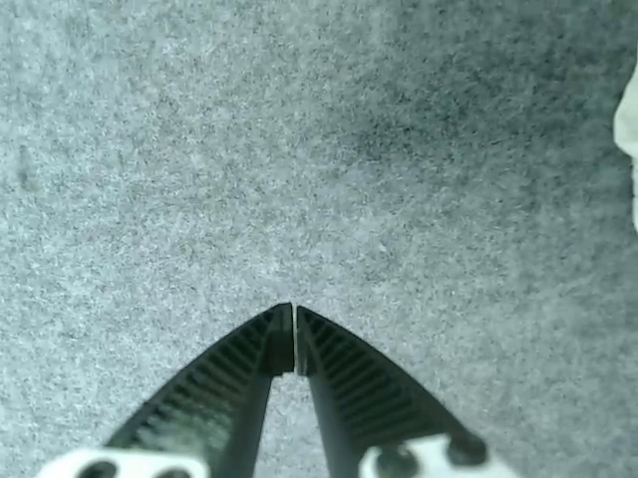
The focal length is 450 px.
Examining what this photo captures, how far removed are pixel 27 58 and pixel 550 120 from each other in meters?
0.216

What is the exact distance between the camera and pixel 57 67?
192 millimetres

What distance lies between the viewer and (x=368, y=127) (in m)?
0.180

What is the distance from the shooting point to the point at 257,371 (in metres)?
0.104

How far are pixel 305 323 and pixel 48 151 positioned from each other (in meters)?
0.155

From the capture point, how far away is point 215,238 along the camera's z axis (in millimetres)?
203

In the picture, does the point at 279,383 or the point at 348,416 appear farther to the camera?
the point at 279,383

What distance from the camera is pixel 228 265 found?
205 mm

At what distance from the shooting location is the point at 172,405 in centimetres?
9.0

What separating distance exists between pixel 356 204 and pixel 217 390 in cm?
11.2

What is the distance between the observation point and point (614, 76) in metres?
0.163

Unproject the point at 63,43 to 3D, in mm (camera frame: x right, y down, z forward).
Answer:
(-107, -83, 189)

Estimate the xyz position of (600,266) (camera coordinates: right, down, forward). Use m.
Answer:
(0.114, 0.010, 0.181)

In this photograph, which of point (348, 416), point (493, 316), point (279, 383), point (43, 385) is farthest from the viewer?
point (43, 385)

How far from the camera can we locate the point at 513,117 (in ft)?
0.563

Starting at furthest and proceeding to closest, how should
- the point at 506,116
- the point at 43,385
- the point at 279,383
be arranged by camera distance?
the point at 43,385 > the point at 279,383 > the point at 506,116

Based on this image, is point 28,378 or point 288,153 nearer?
point 288,153

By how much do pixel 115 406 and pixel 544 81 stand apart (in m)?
0.249

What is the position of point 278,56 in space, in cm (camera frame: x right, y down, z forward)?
(-1.5, -7.3, 17.8)

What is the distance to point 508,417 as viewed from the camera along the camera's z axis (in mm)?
205

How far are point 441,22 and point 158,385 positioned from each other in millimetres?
209

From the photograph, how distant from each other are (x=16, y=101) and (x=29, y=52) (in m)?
0.022

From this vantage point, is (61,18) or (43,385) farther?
(43,385)
